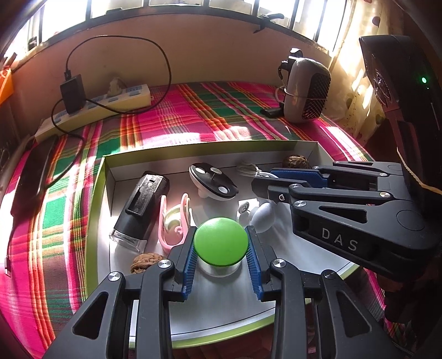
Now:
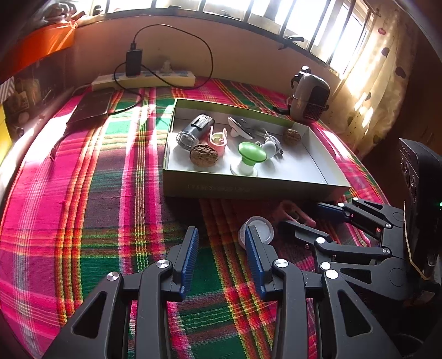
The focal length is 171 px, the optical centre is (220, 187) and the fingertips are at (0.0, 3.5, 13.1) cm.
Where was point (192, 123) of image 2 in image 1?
[128, 204]
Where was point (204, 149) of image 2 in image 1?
[147, 267]
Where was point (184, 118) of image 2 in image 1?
[129, 177]
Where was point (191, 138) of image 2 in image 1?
[128, 240]
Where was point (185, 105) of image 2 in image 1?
[122, 161]
